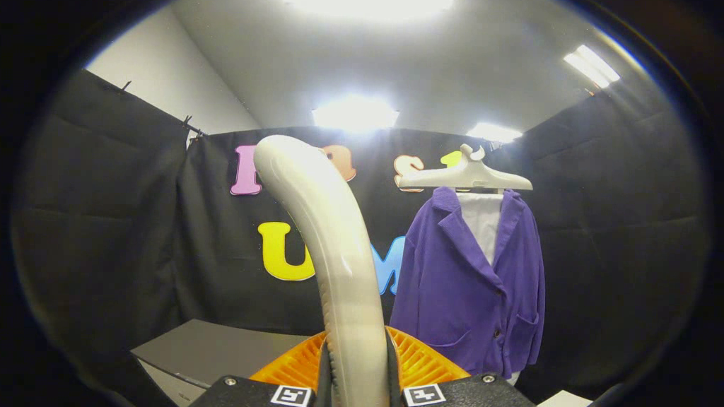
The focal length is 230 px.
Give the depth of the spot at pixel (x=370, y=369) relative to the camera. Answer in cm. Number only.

8.0

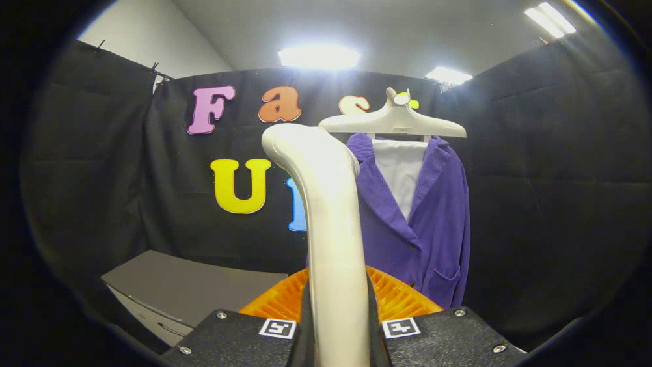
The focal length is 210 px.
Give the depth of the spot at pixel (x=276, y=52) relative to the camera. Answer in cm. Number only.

226.9

